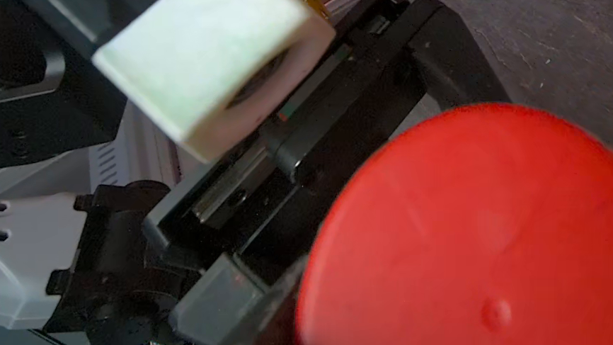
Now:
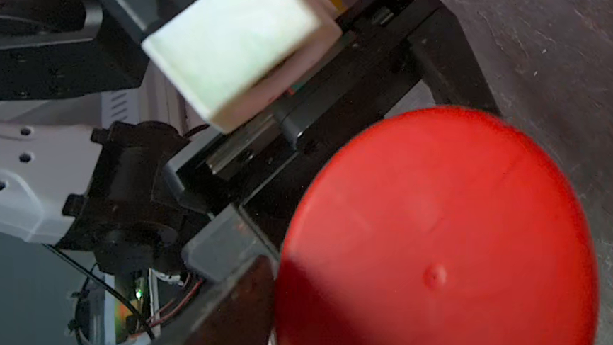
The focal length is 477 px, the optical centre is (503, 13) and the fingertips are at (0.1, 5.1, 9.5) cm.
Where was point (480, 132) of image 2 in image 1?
[520, 127]
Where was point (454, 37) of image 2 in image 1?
[460, 38]
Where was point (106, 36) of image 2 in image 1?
[70, 84]
